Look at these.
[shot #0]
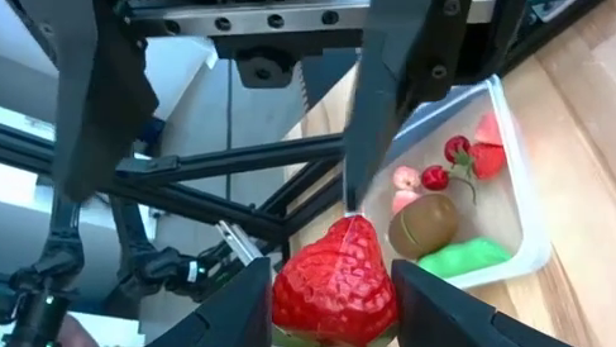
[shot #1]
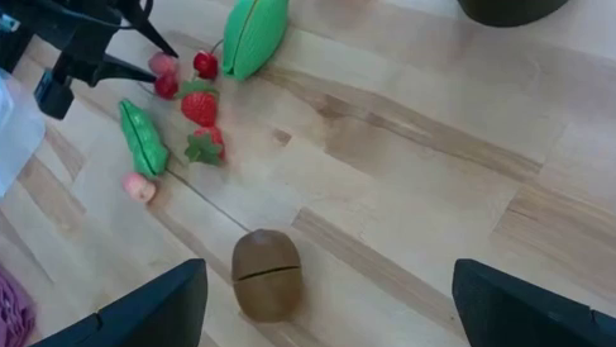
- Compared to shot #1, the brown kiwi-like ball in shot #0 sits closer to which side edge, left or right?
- Right
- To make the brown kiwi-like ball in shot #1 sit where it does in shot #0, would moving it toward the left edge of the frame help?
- No
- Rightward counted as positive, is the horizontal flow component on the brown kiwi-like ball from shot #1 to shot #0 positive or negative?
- Positive
